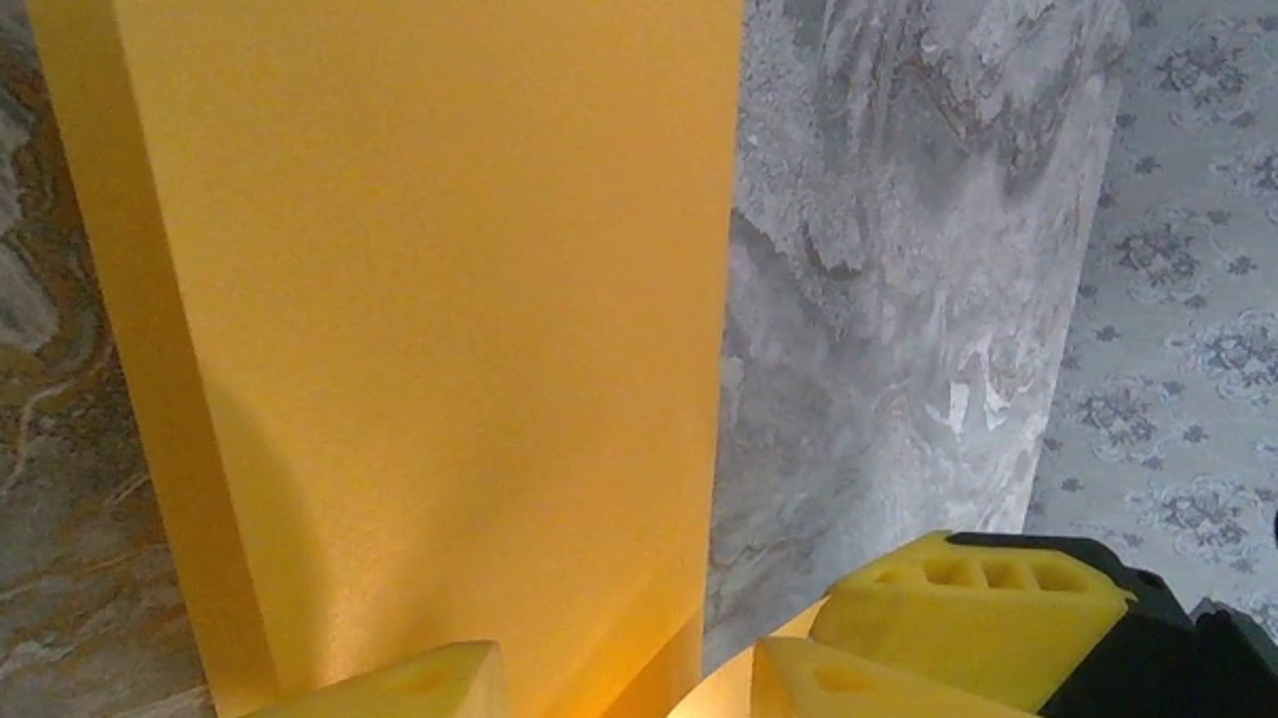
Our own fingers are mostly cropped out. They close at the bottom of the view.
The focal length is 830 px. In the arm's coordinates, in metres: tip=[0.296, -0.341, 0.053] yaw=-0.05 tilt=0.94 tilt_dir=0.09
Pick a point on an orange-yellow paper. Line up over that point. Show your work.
Orange-yellow paper: pixel (406, 208)
Spot straight below the gripper: (456, 600)
Offset right in the image ≈ -0.004 m
Offset up in the image ≈ 0.052 m
Image right, in the arm's axes = (cos(yaw), sin(yaw)) = (cos(-0.05), sin(-0.05)) = (0.999, -0.050)
Image up, in the arm's axes = (-sin(yaw), cos(yaw)) = (0.050, 0.999)
Move = offset right * image right + offset up * image up = -0.004 * (0.999, -0.050) + 0.052 * (0.050, 0.999) = (-0.001, 0.052) m
New position = tip + move = (0.296, -0.341) + (-0.001, 0.052) = (0.295, -0.289) m
Length of the move = sqrt((-0.001)^2 + 0.052^2) = 0.052 m
Lined up to begin with (within 0.02 m)? 0.052 >= 0.02, so no
